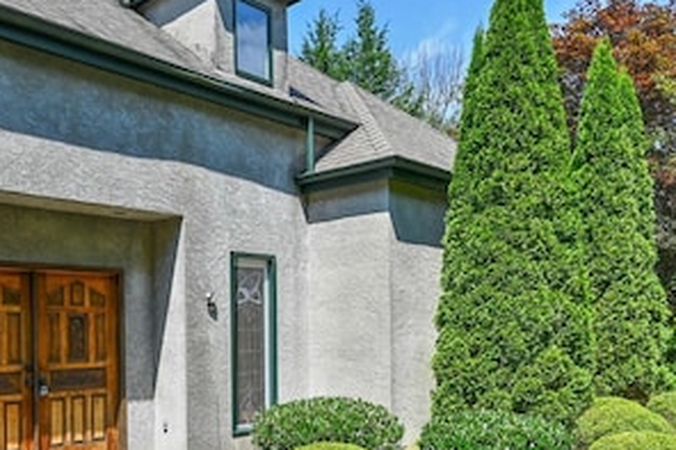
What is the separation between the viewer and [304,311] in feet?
29.3

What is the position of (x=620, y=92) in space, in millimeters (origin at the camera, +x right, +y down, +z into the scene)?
(4961, -2363, 11098)

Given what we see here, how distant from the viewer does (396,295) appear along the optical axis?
847cm

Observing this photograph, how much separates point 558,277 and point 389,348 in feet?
7.60

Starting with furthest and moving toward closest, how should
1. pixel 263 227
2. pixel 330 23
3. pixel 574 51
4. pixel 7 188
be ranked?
1. pixel 330 23
2. pixel 574 51
3. pixel 263 227
4. pixel 7 188

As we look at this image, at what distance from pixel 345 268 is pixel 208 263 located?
6.49ft

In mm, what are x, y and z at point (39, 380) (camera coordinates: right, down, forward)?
(-3411, 1757, 7119)

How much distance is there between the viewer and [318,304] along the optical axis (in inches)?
353

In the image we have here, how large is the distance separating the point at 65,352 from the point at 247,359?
7.32 ft

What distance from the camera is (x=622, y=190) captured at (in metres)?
10.9

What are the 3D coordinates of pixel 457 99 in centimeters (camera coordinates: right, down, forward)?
(540, -576, 2831)

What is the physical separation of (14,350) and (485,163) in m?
5.98

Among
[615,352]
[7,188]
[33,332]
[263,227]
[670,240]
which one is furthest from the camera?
[670,240]

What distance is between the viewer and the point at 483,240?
775 cm

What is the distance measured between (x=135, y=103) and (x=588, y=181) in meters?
7.79

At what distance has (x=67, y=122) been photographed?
639 centimetres

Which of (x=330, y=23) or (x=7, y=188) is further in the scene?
(x=330, y=23)

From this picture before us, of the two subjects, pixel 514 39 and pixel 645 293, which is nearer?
pixel 514 39

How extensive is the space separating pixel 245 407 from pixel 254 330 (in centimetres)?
98

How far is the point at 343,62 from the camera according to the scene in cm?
2521

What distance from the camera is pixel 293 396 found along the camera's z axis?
8755 mm

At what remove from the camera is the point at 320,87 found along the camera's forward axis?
11163mm

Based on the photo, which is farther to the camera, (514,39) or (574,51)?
(574,51)
